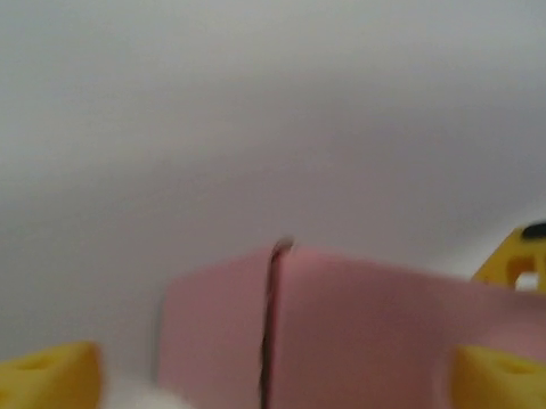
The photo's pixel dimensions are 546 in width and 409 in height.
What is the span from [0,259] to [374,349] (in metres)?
0.14

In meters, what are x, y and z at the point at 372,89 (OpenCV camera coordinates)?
(0.065, -0.076, 0.293)

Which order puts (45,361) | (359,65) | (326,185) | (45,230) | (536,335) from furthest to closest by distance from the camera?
(359,65) > (326,185) > (45,230) > (536,335) > (45,361)

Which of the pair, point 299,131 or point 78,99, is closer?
point 78,99

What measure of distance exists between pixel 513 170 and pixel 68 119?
30.3cm

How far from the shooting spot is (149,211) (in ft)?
0.63

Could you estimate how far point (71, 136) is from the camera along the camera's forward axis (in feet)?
0.61

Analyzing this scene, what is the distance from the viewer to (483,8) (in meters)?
0.41

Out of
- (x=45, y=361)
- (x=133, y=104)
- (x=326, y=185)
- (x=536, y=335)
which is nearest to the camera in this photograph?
(x=45, y=361)

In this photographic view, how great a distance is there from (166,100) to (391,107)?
0.15 meters

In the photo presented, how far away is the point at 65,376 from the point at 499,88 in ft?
1.28

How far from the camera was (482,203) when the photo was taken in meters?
0.30

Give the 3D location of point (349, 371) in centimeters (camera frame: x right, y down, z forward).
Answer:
(1.6, 3.5, 9.4)

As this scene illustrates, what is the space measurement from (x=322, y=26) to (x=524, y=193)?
0.19 m

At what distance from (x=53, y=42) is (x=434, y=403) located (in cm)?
20.4

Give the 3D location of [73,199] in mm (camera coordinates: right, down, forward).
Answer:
(-80, -2, 179)

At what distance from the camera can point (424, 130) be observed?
0.30 metres

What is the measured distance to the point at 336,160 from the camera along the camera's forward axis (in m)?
0.25

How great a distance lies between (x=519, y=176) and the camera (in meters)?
0.33

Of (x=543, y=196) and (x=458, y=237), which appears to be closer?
(x=458, y=237)

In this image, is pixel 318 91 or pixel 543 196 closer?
pixel 318 91

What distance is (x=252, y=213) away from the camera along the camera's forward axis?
0.703 ft

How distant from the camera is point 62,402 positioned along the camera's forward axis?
7.8 cm
